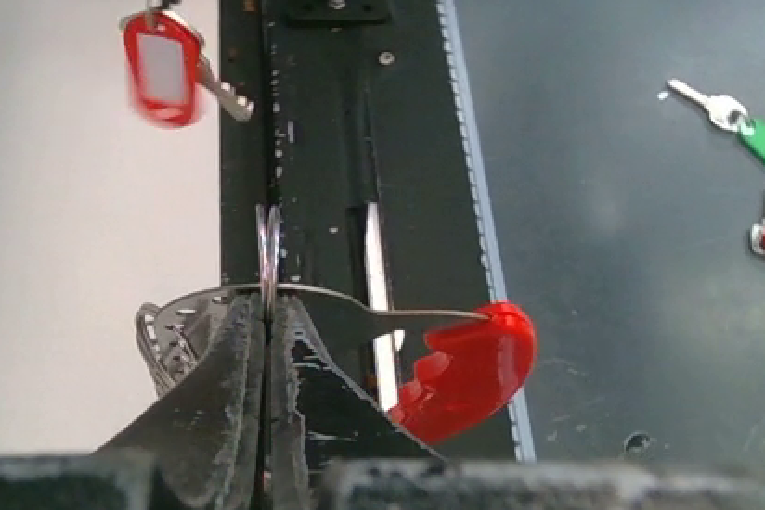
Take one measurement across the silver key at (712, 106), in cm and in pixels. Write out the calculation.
Physical span ≈ 5.3 cm
Endpoints: (667, 84), (742, 121)
Apparent span = sqrt((742 - 667)^2 + (121 - 84)^2) = 84 px
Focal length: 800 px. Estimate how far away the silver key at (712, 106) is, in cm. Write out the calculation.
Depth = focal length * physical span / apparent span = 800 * 5.3 / 84 = 50.5 cm
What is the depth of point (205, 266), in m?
0.46
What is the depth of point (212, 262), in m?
0.46
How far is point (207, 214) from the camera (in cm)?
47.6
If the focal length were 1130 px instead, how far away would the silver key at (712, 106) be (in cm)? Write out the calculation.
Depth = focal length * physical span / apparent span = 1130 * 5.3 / 84 = 71.3 cm
